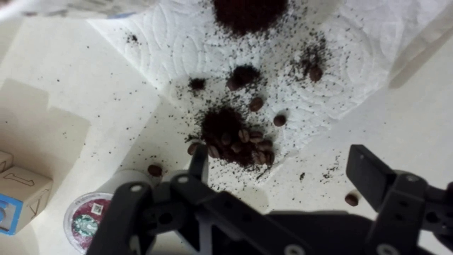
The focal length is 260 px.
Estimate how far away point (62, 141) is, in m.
0.188
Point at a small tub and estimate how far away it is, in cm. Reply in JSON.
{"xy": [85, 225], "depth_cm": 15.4}
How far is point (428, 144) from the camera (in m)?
0.189
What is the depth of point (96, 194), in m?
0.151
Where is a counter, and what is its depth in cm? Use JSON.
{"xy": [116, 96], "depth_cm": 17.9}
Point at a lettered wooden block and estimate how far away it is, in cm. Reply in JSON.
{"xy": [25, 193], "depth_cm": 17.4}
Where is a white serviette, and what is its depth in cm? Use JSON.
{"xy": [339, 85], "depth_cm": 17.6}
